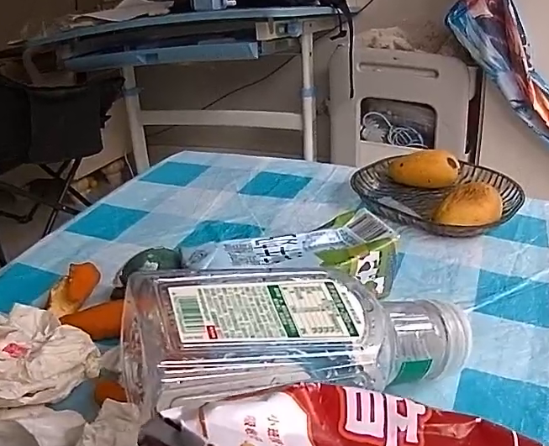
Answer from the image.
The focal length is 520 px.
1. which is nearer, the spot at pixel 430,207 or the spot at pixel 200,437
Looks like the spot at pixel 200,437.
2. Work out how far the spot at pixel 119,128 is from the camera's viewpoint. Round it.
Somewhere near 164 cm.
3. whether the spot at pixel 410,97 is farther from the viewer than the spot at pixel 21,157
Yes
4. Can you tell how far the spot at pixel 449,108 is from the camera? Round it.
It's 120 cm away.
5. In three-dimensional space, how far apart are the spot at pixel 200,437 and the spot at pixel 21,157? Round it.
Around 109 cm, point to point.
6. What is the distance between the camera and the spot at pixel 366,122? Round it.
That's 132 cm.
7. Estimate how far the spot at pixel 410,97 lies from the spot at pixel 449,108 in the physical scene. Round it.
Somewhere around 10 cm.
